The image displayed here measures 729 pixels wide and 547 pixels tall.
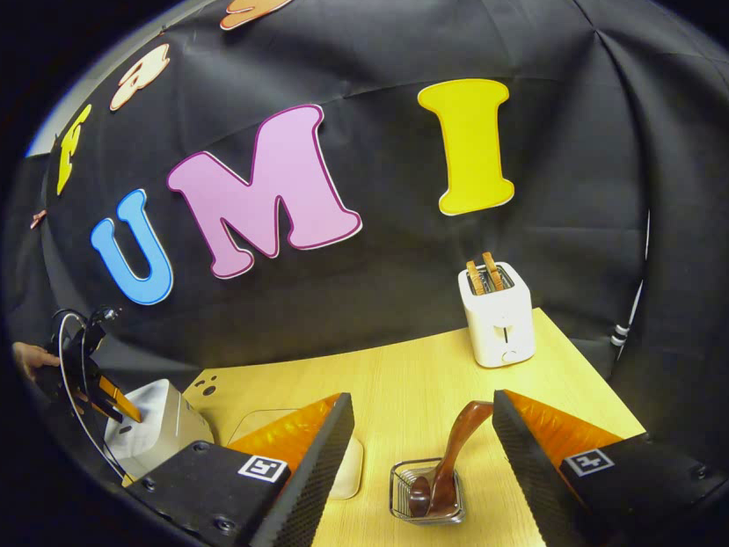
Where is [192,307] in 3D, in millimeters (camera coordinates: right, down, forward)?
(-466, 97, 648)

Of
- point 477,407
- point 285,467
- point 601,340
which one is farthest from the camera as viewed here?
point 601,340

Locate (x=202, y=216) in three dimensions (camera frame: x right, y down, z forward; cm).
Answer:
(-34.9, -13.4, 51.8)

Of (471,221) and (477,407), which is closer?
(477,407)

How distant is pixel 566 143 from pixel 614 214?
7.84 inches

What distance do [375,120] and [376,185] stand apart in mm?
140

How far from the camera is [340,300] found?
636 millimetres

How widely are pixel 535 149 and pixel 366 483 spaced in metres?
0.733

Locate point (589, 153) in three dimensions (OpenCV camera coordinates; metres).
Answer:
(0.436, -0.284, 0.381)

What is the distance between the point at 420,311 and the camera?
65.4cm

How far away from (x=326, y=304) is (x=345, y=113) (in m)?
0.460

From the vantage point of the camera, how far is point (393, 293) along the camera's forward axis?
0.627 metres

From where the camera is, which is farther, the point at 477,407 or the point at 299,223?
the point at 299,223

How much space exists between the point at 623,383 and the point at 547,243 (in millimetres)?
480

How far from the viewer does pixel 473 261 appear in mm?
575

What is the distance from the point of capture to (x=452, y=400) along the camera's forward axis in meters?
0.440

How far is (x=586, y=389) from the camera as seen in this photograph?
31.9cm

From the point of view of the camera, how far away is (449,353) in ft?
1.913

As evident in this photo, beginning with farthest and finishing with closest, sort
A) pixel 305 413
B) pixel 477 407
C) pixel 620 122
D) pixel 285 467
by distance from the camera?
pixel 620 122 > pixel 477 407 > pixel 305 413 > pixel 285 467

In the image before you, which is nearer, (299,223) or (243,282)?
(299,223)

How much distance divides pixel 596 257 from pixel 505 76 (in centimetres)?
47.8

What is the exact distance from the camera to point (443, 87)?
382 mm

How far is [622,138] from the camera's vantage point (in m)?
0.321
